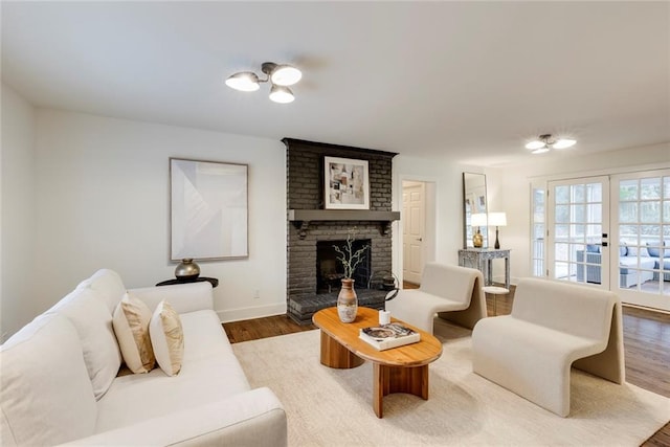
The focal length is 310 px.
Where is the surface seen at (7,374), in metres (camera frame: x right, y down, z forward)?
(-0.89, 0.41, 0.86)

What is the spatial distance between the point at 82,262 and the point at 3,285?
2.29 feet

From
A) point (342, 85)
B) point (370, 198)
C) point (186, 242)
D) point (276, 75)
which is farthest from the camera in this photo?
point (370, 198)

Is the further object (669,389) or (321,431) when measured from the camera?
(669,389)

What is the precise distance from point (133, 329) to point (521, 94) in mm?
3192

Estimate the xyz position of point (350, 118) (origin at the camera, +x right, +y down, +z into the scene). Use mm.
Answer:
(155, -1068, 3199)

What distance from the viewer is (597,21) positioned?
162cm

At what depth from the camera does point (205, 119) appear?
3.23m

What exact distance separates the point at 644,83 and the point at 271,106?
2935 mm

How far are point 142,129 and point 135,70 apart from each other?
1307 millimetres

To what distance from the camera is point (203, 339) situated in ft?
6.73

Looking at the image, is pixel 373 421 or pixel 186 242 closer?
pixel 373 421

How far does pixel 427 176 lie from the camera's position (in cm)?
536

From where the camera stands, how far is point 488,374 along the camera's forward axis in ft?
7.69

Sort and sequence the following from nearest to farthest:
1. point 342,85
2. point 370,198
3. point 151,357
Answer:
point 151,357 < point 342,85 < point 370,198

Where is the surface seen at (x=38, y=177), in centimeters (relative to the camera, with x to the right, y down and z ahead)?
(-275, -43, 291)

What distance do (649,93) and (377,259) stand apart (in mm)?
3301

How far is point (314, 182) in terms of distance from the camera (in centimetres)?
420

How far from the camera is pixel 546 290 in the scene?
2422 mm

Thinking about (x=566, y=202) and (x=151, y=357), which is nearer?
(x=151, y=357)

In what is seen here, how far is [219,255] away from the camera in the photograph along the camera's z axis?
3652mm

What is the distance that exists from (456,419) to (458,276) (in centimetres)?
157

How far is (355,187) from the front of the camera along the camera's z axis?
4.45 metres
